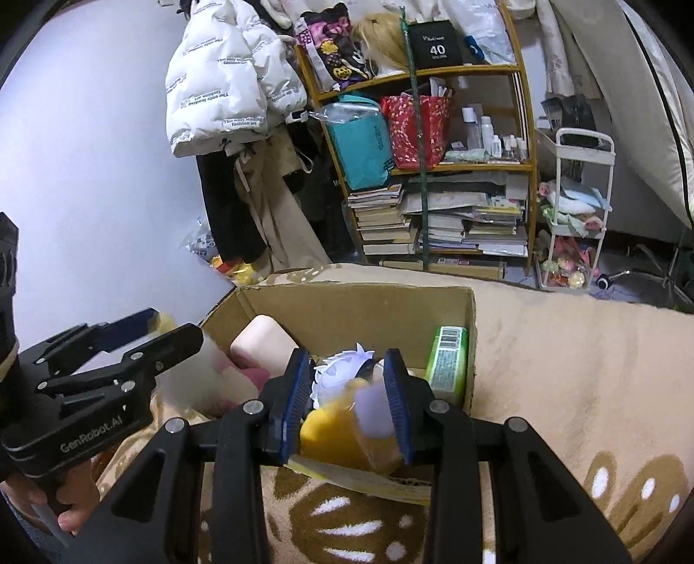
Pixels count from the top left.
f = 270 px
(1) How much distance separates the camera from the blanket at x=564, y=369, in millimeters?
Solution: ~203 millimeters
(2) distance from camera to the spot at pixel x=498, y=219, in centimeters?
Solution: ~80.9 centimeters
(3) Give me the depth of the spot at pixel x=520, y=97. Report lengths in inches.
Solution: ~21.8 inches
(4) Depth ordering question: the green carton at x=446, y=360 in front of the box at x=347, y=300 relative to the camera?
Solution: yep
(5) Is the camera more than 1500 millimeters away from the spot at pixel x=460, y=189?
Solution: nope
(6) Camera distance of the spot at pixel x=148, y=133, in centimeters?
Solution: ~73.2 centimeters
